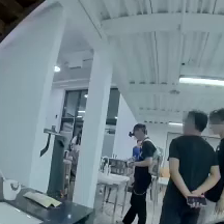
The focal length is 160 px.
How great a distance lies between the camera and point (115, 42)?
102.75 inches

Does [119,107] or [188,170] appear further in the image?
[119,107]

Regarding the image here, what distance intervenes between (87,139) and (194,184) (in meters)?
1.36

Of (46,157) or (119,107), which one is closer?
(46,157)

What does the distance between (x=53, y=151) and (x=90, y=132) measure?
547mm

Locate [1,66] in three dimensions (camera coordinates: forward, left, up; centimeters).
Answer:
(172.5, 134.4, 63.8)

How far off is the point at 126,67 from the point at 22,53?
2.13 metres

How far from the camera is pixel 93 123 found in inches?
81.69

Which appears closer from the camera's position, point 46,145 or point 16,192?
point 16,192

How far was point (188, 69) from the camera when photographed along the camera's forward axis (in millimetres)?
2929

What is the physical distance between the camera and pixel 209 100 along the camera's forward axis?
389.0 centimetres

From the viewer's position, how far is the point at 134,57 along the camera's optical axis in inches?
115.52

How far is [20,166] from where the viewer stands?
3.959 ft

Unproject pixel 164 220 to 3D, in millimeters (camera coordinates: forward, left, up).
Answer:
(1150, -500, -927)

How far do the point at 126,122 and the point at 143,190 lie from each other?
2.77 m

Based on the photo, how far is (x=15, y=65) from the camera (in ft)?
5.32

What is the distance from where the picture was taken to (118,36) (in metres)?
2.45
